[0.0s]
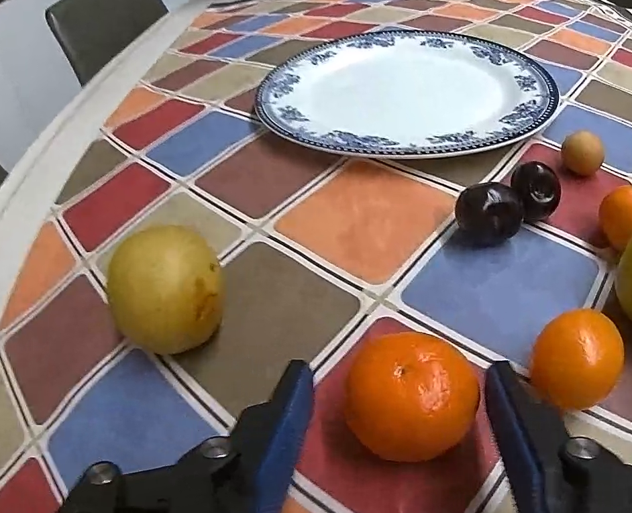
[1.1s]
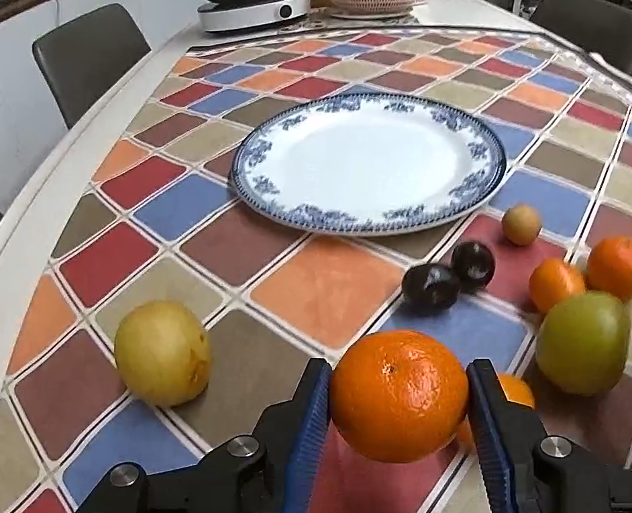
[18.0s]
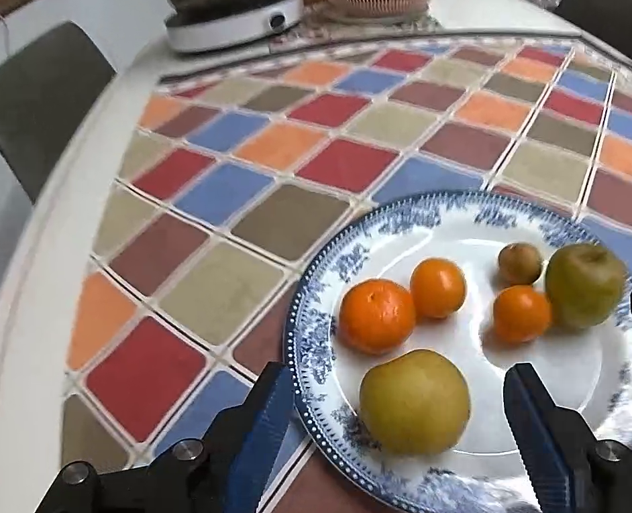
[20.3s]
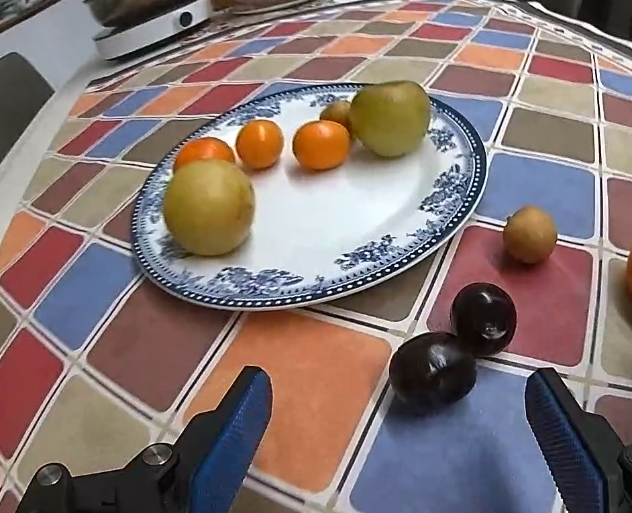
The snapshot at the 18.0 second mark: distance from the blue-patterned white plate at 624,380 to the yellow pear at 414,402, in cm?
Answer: Straight line: 12.5 cm.
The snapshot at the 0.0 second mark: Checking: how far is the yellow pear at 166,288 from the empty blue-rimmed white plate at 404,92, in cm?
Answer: That's roughly 22.1 cm.
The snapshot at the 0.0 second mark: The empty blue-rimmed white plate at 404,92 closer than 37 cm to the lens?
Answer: Yep
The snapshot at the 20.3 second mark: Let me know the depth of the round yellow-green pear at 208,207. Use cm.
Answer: Around 18.6 cm.
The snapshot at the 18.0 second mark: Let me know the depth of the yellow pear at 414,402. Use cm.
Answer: Roughly 15.4 cm.
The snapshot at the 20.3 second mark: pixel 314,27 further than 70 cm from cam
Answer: Nope
